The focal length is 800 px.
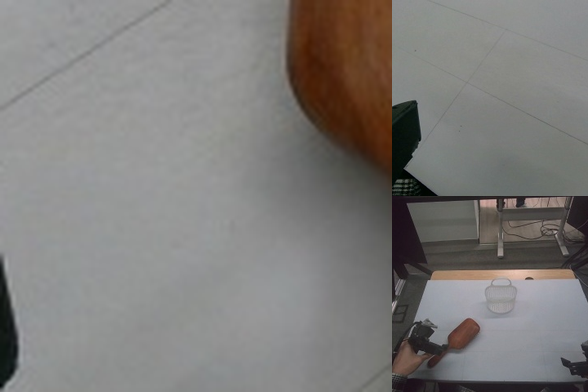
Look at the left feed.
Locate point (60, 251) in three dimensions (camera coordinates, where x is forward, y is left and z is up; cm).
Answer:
(17.5, 2.7, -1.2)

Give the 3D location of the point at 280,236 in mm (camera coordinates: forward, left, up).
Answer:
(169, -18, -9)

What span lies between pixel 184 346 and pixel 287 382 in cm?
2.3

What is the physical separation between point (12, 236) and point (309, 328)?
0.065m

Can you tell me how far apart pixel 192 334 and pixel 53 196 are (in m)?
0.042

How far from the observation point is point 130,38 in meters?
0.185

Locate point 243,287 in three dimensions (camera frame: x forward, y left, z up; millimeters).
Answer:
(168, -10, -19)

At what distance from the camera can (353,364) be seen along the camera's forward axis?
0.527ft

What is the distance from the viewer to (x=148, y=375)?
0.166 meters

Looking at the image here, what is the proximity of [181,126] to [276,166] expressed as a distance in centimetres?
2.2

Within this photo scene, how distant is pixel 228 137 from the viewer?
17.6 cm

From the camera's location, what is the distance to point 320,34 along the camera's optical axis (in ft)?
0.471

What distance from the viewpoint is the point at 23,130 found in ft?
0.599

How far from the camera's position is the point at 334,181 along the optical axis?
0.561 ft

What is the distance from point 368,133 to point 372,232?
0.111 ft

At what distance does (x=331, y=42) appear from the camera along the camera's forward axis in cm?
14.2

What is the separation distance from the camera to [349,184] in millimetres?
170
